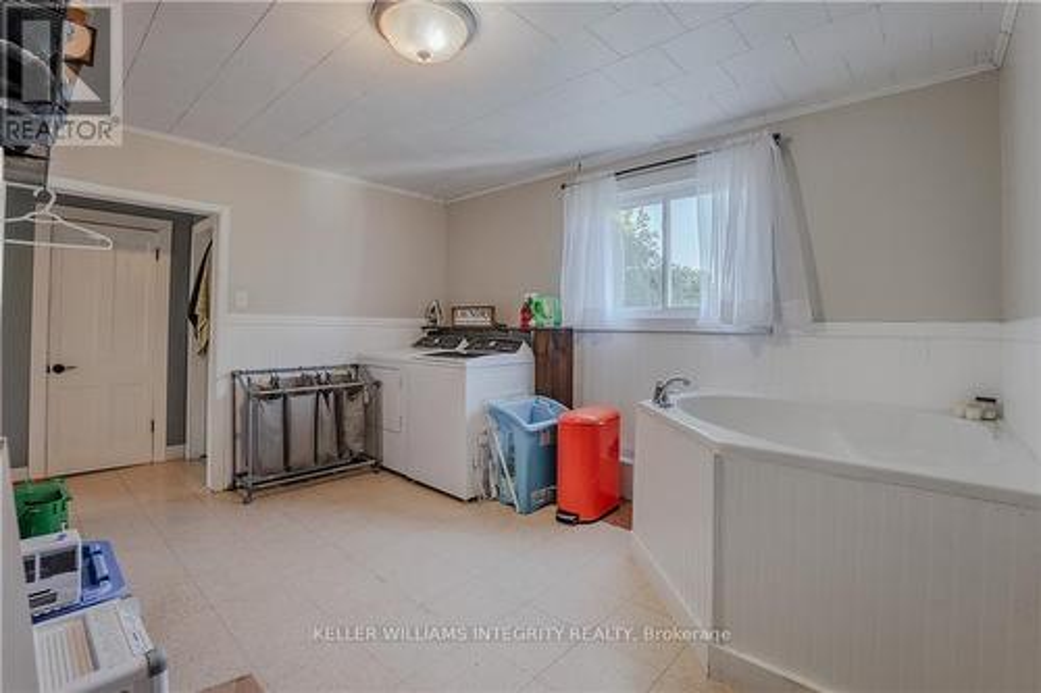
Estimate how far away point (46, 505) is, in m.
1.52
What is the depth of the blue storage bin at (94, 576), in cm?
136.9
